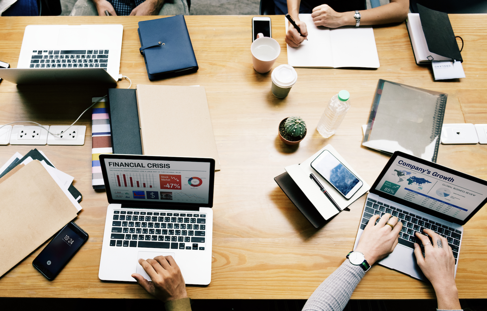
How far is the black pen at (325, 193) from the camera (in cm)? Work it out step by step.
Edge pixels: (310, 174), (340, 211)
Physical span across the view ~ 15.9 cm
Span in pixels = sqrt((340 - 310)**2 + (211 - 174)**2) = 48 px
Focal length ~ 280 px
Distance = focal length * physical span / span in pixels = 280 * 15.9 / 48 = 92.8 cm
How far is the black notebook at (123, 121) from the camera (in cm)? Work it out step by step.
Edge pixels: (121, 88), (127, 154)
Physical span across the view ~ 23.5 cm
Span in pixels = sqrt((127 - 121)**2 + (154 - 88)**2) = 66 px
Distance = focal length * physical span / span in pixels = 280 * 23.5 / 66 = 99.7 cm
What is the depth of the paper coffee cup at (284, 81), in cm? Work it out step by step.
Edge pixels: (283, 64), (283, 97)
Physical span across the view ~ 12.6 cm
Span in pixels = 97 - 64 = 33 px
Distance = focal length * physical span / span in pixels = 280 * 12.6 / 33 = 106.9 cm
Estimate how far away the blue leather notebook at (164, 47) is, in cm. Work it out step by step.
Edge pixels: (160, 18), (172, 75)
Physical span across the view ~ 24.0 cm
Span in pixels = sqrt((172 - 160)**2 + (75 - 18)**2) = 58 px
Distance = focal length * physical span / span in pixels = 280 * 24.0 / 58 = 115.9 cm
